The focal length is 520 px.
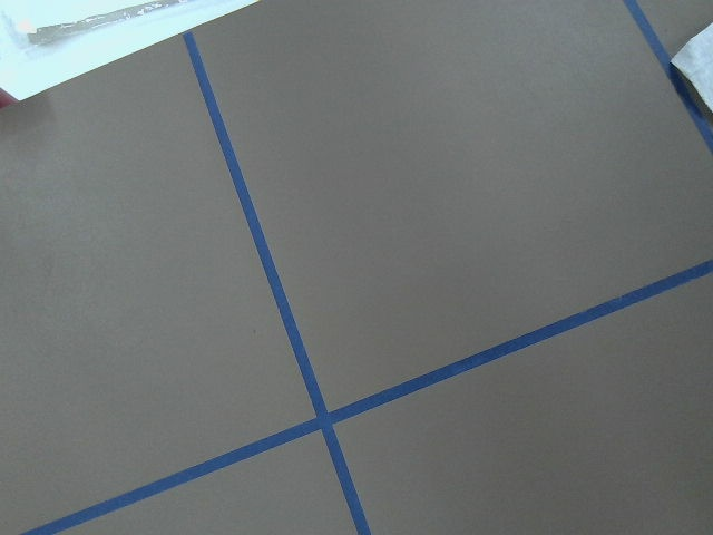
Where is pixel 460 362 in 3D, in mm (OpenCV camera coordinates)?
(87, 77, 435)

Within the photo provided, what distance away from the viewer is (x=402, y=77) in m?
0.488

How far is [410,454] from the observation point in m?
0.425

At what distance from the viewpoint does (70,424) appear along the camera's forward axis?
0.453 meters

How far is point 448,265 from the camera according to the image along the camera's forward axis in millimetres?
451

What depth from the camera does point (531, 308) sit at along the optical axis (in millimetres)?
438

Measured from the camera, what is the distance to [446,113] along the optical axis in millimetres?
477

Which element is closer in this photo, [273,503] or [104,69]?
[273,503]

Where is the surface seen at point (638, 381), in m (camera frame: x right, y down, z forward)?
(0.228, 0.090, 0.419)

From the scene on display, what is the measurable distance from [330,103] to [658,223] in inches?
12.22

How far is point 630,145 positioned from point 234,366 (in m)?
0.398

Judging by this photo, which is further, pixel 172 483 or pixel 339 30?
pixel 339 30

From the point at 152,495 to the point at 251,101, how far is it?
0.364 metres

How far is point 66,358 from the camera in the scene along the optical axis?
46.5 centimetres

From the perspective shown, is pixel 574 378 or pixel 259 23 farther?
pixel 259 23

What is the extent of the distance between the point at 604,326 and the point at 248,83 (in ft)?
1.281

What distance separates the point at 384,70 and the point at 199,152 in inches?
7.54

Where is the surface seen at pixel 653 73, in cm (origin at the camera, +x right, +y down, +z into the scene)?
(26.8, -17.9, 46.7)

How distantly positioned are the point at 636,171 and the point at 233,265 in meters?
0.365

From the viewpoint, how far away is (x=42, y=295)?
0.478 metres

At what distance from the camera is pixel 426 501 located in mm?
417
